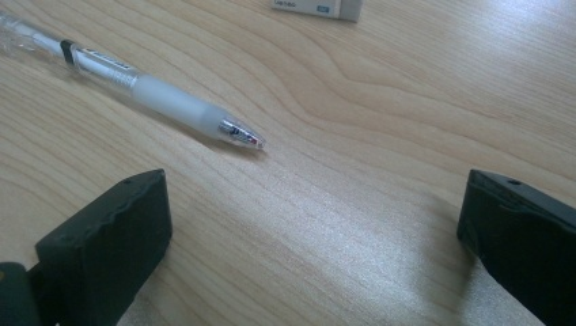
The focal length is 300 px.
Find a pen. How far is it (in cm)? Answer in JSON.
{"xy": [151, 91], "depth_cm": 11.1}
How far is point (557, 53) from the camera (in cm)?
13.1
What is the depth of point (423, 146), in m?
0.110
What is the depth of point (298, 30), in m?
0.139
